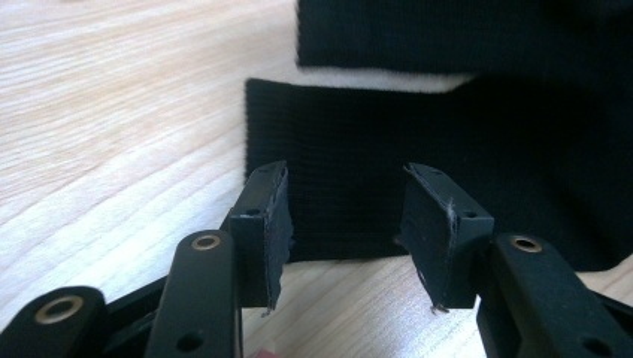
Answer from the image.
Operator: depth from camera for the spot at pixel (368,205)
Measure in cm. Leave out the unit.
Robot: 10.6
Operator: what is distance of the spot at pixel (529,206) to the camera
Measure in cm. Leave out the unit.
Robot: 11.3
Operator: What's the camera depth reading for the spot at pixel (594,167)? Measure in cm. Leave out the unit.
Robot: 13.3
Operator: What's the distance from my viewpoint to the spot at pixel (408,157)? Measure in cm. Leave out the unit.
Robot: 11.8
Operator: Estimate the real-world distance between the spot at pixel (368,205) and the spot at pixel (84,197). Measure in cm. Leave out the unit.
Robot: 9.8
